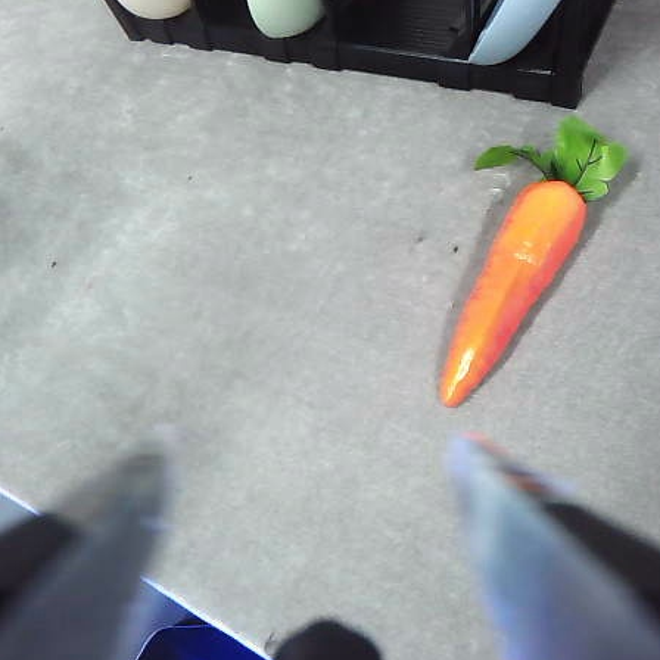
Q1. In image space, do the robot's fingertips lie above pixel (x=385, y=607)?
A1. Yep.

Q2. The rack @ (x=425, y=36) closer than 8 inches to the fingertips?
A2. Nope

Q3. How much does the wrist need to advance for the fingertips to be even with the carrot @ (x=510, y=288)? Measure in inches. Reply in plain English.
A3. About 9.0 inches.

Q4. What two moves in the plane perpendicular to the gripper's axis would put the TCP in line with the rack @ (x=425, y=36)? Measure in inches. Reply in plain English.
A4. The alignment correction needed for the rack @ (x=425, y=36) in the end effector's frame is 3.2 inches to the right and 3.6 inches up.

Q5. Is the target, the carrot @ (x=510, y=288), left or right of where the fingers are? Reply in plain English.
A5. For the carrot @ (x=510, y=288), it's right.

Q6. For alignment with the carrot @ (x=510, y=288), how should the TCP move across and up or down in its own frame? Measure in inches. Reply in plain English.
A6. It's 4.2 inches to the right and 1.6 inches down in the gripper's frame.

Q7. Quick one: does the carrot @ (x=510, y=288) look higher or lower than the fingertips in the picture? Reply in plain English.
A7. The carrot @ (x=510, y=288) is higher in the picture.

